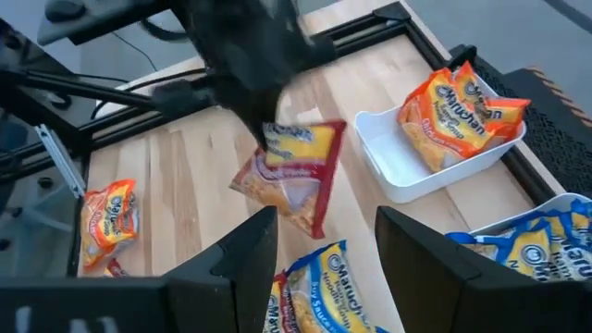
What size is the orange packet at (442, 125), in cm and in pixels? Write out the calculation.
True size ≈ 12.4 cm
Edges: (417, 88), (466, 159)
Apparent size = sqrt((466 - 417)^2 + (159 - 88)^2) = 86 px
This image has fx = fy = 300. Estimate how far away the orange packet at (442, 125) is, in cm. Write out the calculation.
Depth = focal length * true size / apparent size = 300 * 12.4 / 86 = 43.3 cm
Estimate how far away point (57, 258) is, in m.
1.543
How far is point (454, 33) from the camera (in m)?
1.718
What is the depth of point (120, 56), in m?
2.322
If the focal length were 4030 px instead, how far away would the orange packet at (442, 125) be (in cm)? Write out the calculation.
Depth = focal length * true size / apparent size = 4030 * 12.4 / 86 = 581.1 cm
